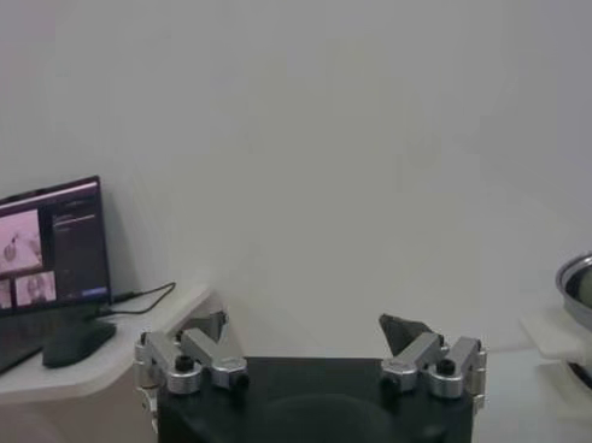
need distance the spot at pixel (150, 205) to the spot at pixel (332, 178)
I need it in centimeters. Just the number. 36.8
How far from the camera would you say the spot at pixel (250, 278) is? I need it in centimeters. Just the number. 76.5
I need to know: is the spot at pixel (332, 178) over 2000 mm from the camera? nope
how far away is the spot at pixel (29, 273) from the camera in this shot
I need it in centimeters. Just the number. 80.4
